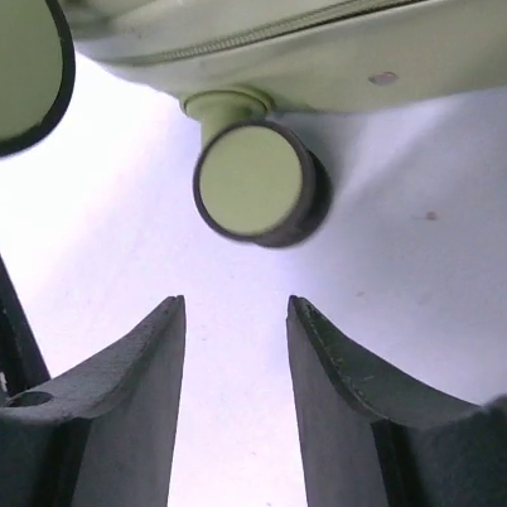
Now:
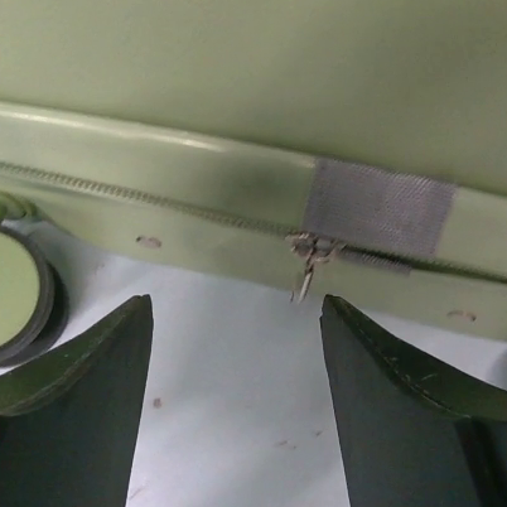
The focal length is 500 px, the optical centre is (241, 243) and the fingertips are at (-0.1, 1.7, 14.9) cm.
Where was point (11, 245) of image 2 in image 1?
[266, 131]
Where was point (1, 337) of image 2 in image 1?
[281, 209]
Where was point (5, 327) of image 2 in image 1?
[282, 201]
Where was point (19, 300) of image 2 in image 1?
[286, 178]
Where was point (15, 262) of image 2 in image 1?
[274, 148]
